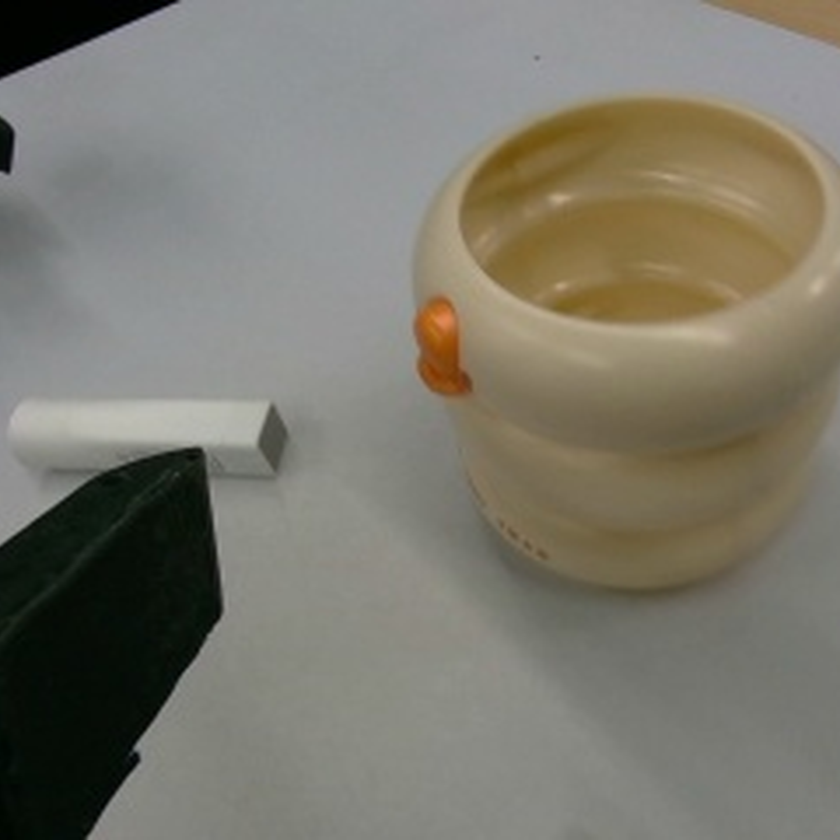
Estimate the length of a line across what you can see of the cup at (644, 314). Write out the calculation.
Physical size: about 12.5 cm
Opposite edges: (644, 96), (644, 589)
Apparent size = 589 - 96 = 493 px
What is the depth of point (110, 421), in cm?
24.7
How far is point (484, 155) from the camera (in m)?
0.179
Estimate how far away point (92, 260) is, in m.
0.336
